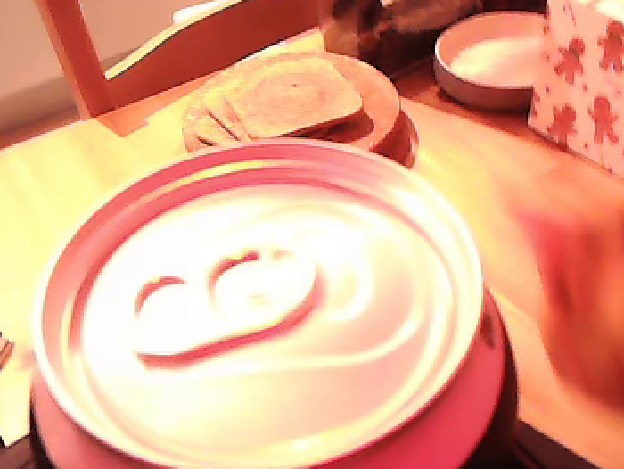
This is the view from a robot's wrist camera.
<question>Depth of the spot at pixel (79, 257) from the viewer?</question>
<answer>It's about 10.7 cm away.</answer>
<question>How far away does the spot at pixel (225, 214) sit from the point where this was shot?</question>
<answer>Its depth is about 11.3 cm.</answer>
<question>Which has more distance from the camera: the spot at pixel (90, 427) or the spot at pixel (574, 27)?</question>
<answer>The spot at pixel (574, 27).</answer>
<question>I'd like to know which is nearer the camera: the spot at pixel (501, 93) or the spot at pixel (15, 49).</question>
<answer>The spot at pixel (501, 93) sits closer.</answer>
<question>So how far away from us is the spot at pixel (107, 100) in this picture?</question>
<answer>About 75.5 cm from the camera.</answer>
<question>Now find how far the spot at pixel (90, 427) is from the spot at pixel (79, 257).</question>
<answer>Looks like 2.7 cm.</answer>
